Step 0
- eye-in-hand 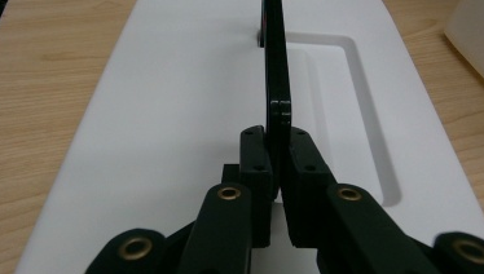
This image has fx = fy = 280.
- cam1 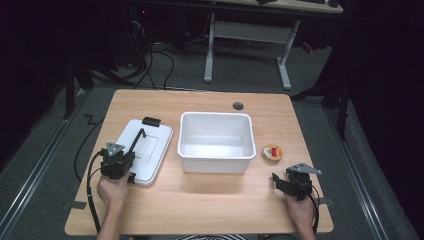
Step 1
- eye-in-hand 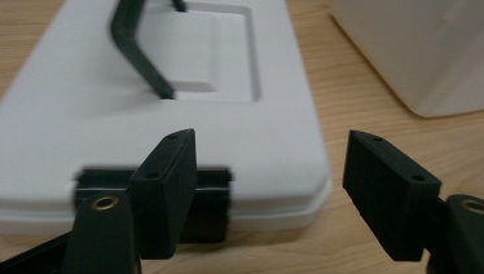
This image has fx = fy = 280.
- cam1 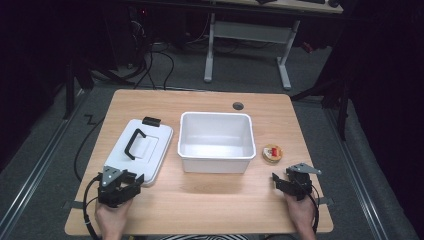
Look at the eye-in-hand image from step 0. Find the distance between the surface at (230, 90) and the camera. Roughly 14 cm from the viewpoint.
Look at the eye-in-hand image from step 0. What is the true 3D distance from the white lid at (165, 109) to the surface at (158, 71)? My estimate is 3 cm.
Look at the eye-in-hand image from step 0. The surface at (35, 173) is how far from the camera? The depth is 14 cm.
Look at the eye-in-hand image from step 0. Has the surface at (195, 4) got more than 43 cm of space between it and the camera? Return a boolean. false
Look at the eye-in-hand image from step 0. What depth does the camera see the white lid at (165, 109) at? Somewhere near 13 cm.
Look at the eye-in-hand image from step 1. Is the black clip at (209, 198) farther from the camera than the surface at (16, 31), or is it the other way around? The surface at (16, 31) sits farther back.
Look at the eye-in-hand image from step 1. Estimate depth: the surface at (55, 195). It's roughly 12 cm from the lens.
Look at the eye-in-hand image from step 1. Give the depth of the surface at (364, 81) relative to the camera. Around 23 cm.
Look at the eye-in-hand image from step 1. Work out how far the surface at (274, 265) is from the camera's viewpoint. I'd estimate 14 cm.
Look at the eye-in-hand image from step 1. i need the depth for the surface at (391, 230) Close to 7 cm.
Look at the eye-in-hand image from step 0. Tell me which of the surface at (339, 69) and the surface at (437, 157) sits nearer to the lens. Going with the surface at (437, 157).
